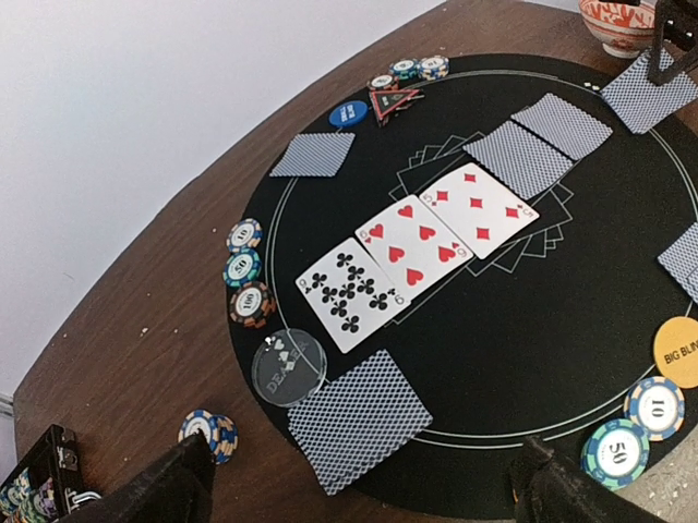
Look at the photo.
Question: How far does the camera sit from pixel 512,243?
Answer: The camera is 25.6 centimetres from pixel 512,243.

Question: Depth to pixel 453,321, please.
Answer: Approximately 24.4 centimetres.

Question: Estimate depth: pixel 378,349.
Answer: Looks like 25.2 centimetres.

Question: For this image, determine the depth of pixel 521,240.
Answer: 25.5 centimetres or so.

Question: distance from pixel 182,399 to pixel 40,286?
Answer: approx 33.6 centimetres

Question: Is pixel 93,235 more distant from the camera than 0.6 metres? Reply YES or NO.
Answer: NO

